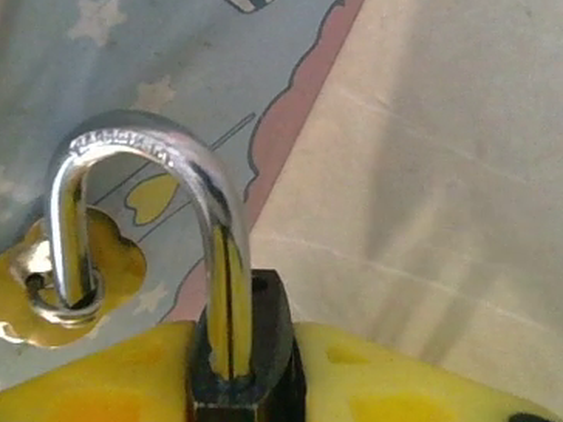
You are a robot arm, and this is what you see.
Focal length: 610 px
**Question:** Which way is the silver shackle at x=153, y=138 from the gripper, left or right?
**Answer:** left

